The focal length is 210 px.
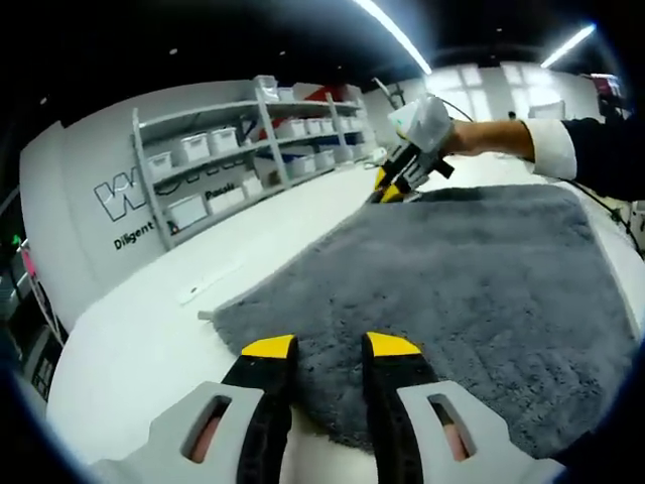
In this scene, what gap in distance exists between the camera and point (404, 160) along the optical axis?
0.314 metres

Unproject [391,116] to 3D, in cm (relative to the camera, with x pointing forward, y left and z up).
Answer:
(24.6, -8.9, 17.0)

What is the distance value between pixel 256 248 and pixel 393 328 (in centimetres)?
31.8

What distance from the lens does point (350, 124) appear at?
364.0cm

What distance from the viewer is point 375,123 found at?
17.843 ft

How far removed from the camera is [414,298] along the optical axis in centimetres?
12.9

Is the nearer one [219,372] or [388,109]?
[219,372]

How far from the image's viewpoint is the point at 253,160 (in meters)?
2.789

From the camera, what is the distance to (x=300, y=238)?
0.354 m

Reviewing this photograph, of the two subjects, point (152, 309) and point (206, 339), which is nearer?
point (206, 339)

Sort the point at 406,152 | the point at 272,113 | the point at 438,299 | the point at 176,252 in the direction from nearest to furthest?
the point at 438,299, the point at 406,152, the point at 176,252, the point at 272,113

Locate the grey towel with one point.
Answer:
(464, 292)

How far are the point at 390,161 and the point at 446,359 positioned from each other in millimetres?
322

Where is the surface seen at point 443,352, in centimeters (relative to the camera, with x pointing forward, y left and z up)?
(8.2, -5.7, -5.3)

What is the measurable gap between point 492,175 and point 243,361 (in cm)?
58.2

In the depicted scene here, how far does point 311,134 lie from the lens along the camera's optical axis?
2880mm

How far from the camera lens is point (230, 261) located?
1.169ft

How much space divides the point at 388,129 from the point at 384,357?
20.956 ft
